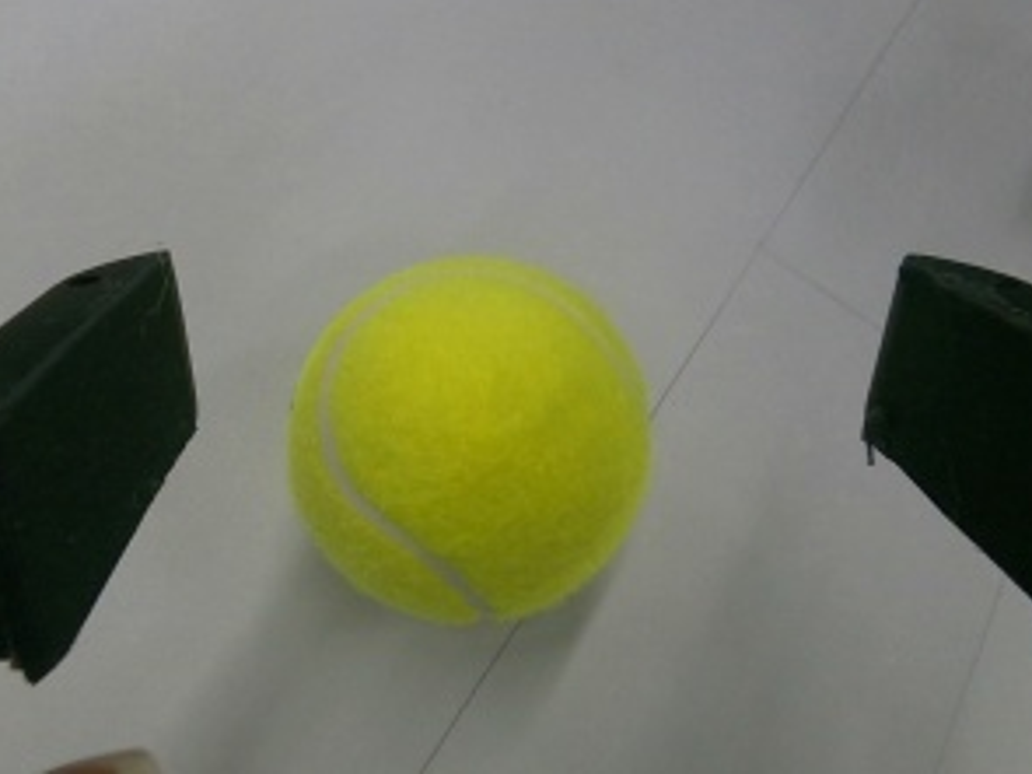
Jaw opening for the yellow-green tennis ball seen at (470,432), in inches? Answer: approx. 2.4 in
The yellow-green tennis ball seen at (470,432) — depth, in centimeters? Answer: approx. 11.1 cm
